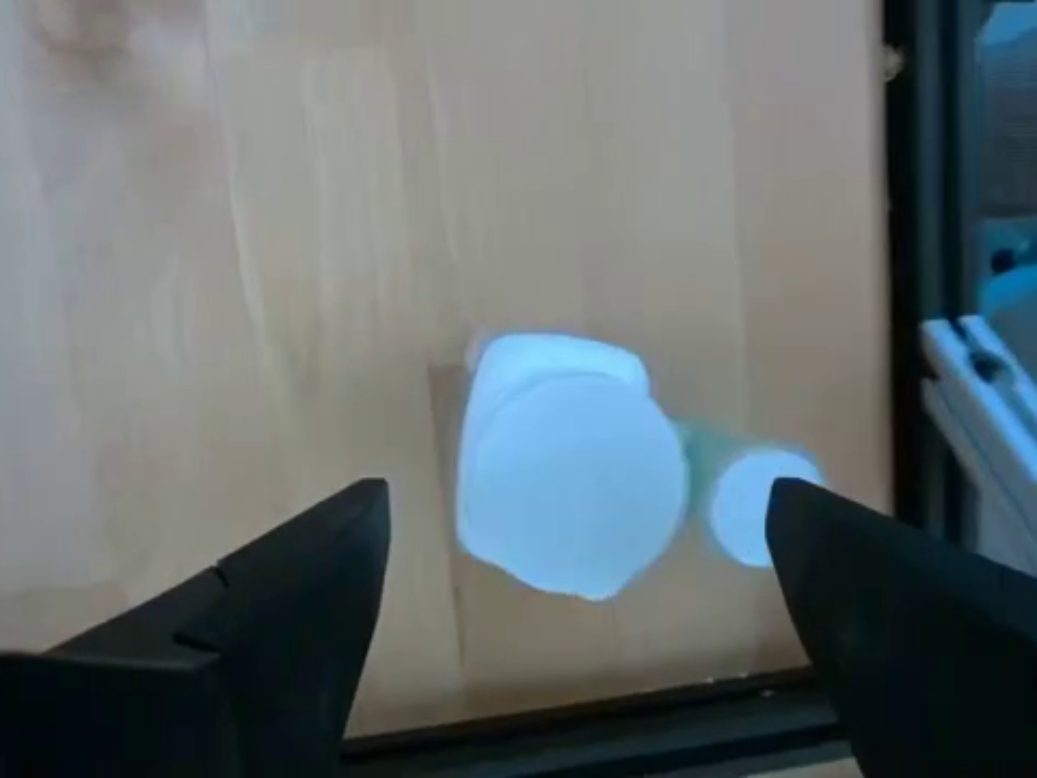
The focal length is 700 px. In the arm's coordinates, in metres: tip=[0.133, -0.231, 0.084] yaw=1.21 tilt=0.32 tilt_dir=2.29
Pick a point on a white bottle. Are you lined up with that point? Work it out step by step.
White bottle: at (567, 467)
Going straight down, the gripper lands at: (560, 501)
Error right in the image ≈ 0.001 m
Error up in the image ≈ 0.006 m
Image right, in the arm's axes = (cos(yaw), sin(yaw)) = (cos(1.21), sin(1.21)) = (0.353, 0.936)
Image up, in the arm's axes = (-sin(yaw), cos(yaw)) = (-0.936, 0.353)
Move = error right · image right + error up · image up = 0.001 · (0.353, 0.936) + 0.006 · (-0.936, 0.353) = (-0.005, 0.003) m
Goal = tip + move = (0.133, -0.231) + (-0.005, 0.003) = (0.128, -0.228) m
Distance to move = √((-0.005)² + 0.003²) = 0.006 m
Lined up (within 0.02 m)? 0.006 < 0.02, so yes
